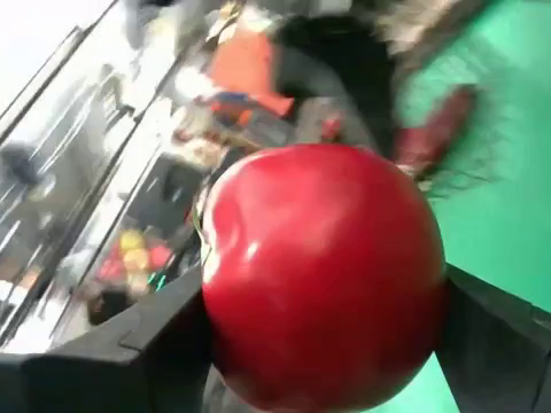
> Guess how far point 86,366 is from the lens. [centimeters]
4.6 cm, roughly.
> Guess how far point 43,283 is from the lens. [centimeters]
301.0 cm, roughly.
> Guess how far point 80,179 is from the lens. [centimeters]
318.0 cm, roughly.
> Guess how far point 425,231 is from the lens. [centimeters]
8.3 cm, roughly.
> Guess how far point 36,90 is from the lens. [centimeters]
288.9 cm, roughly.
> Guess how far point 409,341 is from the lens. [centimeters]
7.8 cm, roughly.
